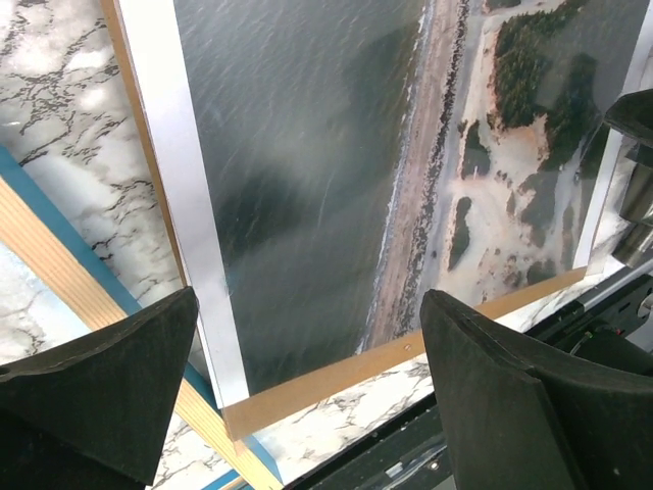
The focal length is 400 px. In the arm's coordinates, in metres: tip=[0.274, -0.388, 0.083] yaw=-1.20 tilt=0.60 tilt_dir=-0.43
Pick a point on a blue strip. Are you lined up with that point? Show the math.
Blue strip: pixel (23, 186)
Where the gripper would land if it went straight down: (270, 248)
Offset right in the image: about -0.087 m
Offset up in the image: about 0.042 m
Image right, in the arm's axes = (cos(yaw), sin(yaw)) = (cos(-1.20), sin(-1.20)) = (0.362, -0.932)
Image up, in the arm's axes = (-sin(yaw), cos(yaw)) = (0.932, 0.362)
Move = offset right * image right + offset up * image up = -0.087 * (0.362, -0.932) + 0.042 * (0.932, 0.362) = (0.008, 0.096) m
New position = tip + move = (0.274, -0.388) + (0.008, 0.096) = (0.282, -0.292) m
Distance to move = sqrt(0.008^2 + 0.096^2) = 0.096 m
Lined up (within 0.02 m)? 0.096 >= 0.02, so no
